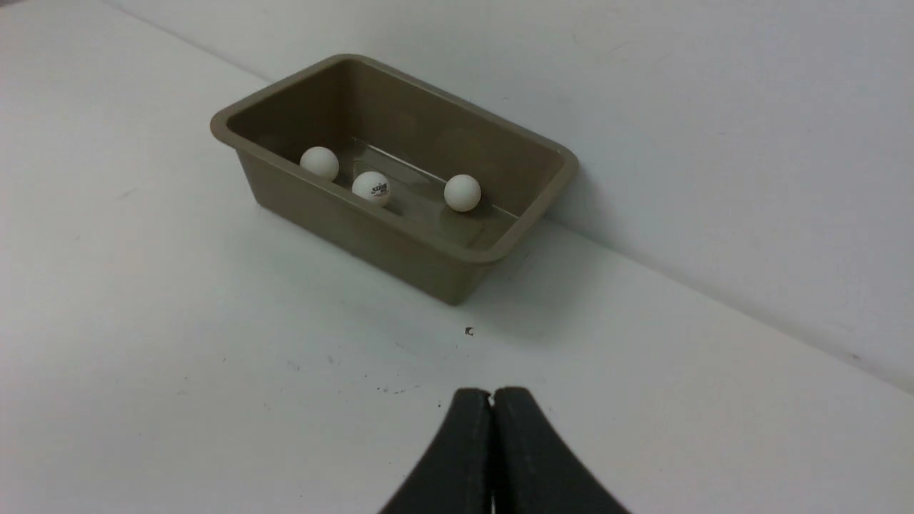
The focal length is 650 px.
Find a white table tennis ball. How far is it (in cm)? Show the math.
Position in the image: (461, 190)
Edges: (462, 174), (462, 211)
Size in the image = 211 − 174 = 37 px
Actual size ≈ 4.0 cm
Depth = focal length × actual size / size in the image = 650 × 4.0 / 37 = 70.3 cm
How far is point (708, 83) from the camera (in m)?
0.581
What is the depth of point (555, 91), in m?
0.657
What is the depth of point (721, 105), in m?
0.587
